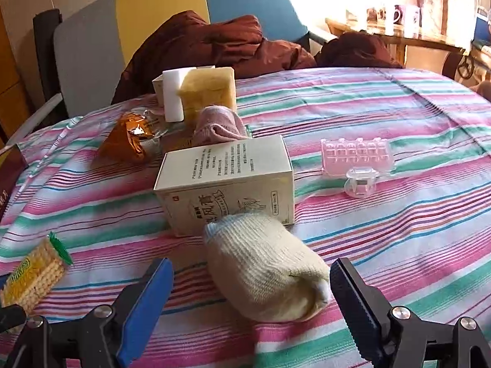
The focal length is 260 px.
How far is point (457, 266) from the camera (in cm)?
13.9
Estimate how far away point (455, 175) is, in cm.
21.0
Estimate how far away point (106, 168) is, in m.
0.295
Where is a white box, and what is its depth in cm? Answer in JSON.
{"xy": [202, 184], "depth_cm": 16.6}
